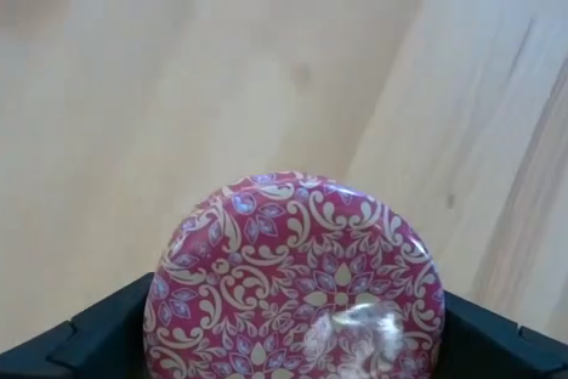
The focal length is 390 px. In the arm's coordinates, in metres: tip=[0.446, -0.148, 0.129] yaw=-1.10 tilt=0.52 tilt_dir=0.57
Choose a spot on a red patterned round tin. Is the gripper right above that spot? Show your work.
Red patterned round tin: at (294, 305)
Going straight down, the gripper lands at: (279, 291)
Error right in the image ≈ 0.003 m
Error up in the image ≈ -0.004 m
Image right, in the arm's axes = (cos(yaw), sin(yaw)) = (cos(-1.10), sin(-1.10)) = (0.454, -0.891)
Image up, in the arm's axes = (-sin(yaw), cos(yaw)) = (0.891, 0.454)
Move = error right · image right + error up · image up = 0.003 · (0.454, -0.891) + (-0.004) · (0.891, 0.454) = (-0.002, -0.004) m
New position = tip + move = (0.446, -0.148) + (-0.002, -0.004) = (0.444, -0.152) m
Length of the move = √((-0.002)² + (-0.004)²) = 0.004 m
Lined up (within 0.02 m)? 0.004 < 0.02, so yes
